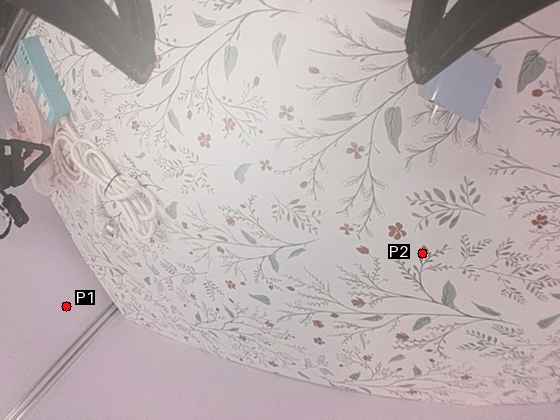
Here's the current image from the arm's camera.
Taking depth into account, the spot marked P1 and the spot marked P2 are 82.8 centimeters apart.
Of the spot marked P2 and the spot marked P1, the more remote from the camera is the spot marked P1.
